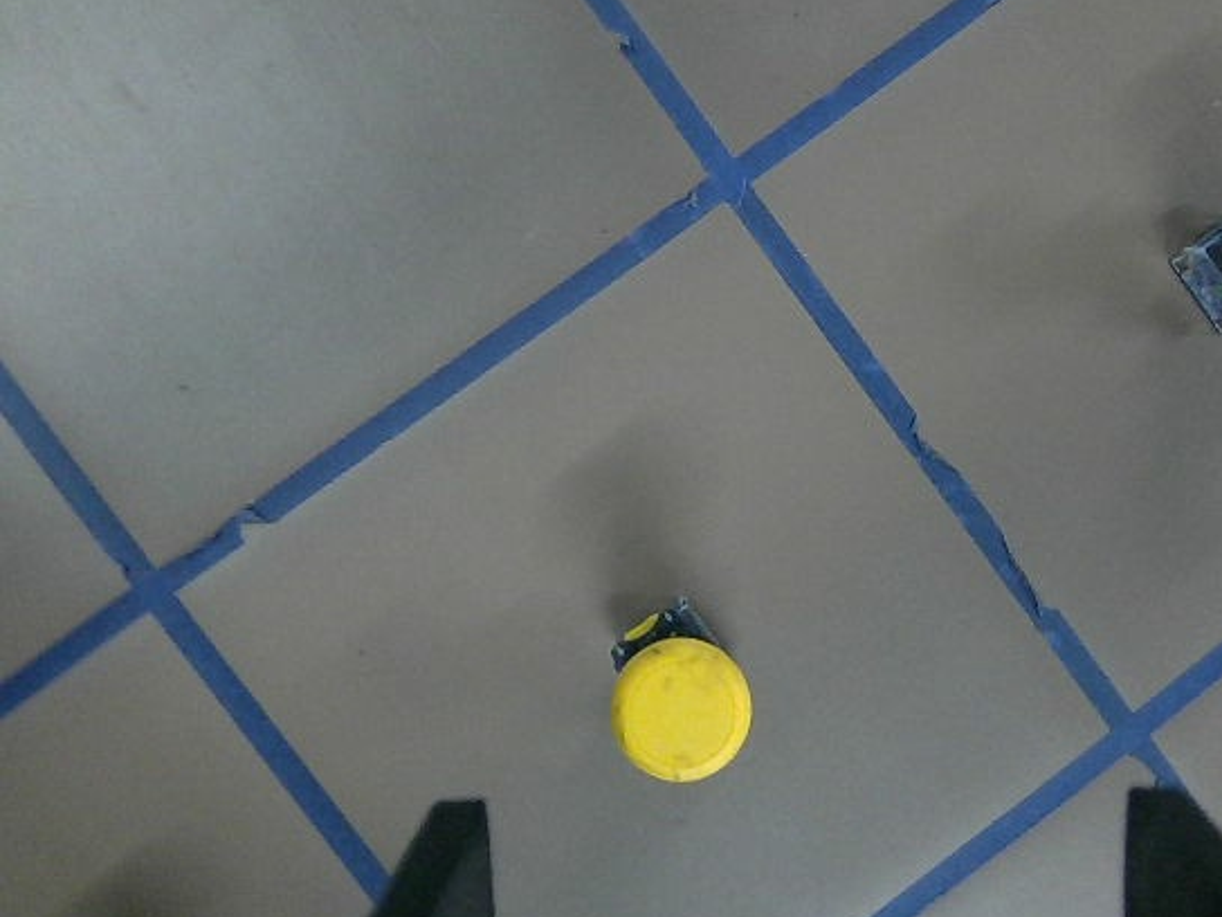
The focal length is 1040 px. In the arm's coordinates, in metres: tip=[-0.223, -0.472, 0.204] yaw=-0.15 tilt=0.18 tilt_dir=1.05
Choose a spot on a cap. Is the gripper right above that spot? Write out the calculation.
Cap: at (681, 693)
Spot straight below the gripper: (739, 684)
Error right in the picture ≈ -0.016 m
Error up in the picture ≈ -0.001 m
Picture right, in the arm's axes = (cos(yaw), sin(yaw)) = (cos(-0.15), sin(-0.15)) = (0.989, -0.149)
Picture up, in the arm's axes = (-sin(yaw), cos(yaw)) = (0.149, 0.989)
Move = error right × picture right + error up × picture up = -0.016 × (0.989, -0.149) + (-0.001) × (0.149, 0.989) = (-0.016, 0.001) m
Target = tip + move = (-0.223, -0.472) + (-0.016, 0.001) = (-0.239, -0.471) m
Distance to move = √((-0.016)² + 0.001²) = 0.016 m
Lined up (within 0.02 m)? 0.016 < 0.02, so yes
